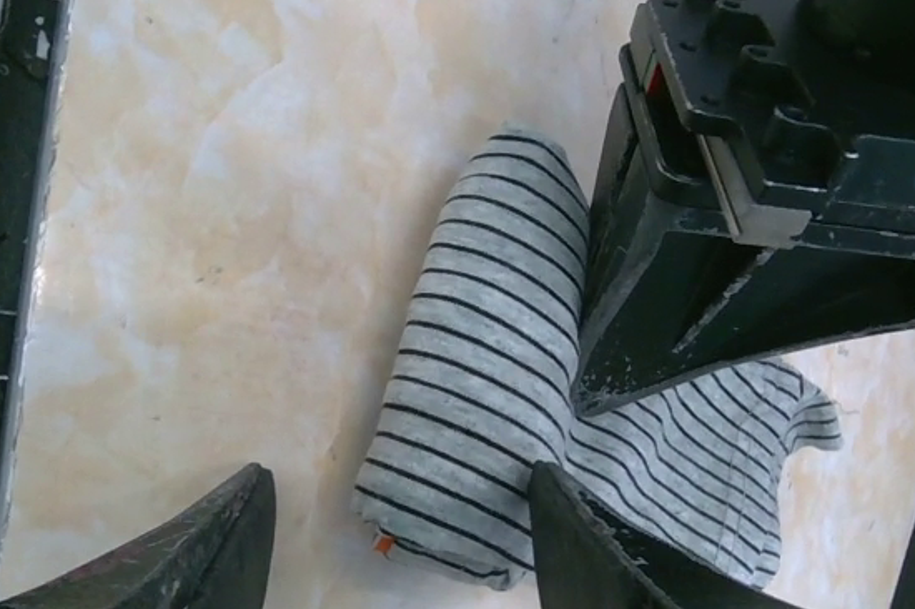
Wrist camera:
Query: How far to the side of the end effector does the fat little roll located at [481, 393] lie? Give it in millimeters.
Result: 17 mm to the right.
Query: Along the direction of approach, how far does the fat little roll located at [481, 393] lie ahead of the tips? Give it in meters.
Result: About 0.015 m.
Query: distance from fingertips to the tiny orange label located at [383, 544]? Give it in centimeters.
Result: About 2.0 cm.
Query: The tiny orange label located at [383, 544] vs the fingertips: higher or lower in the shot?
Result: Lower.
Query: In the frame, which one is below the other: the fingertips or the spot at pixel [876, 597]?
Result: The spot at pixel [876, 597].
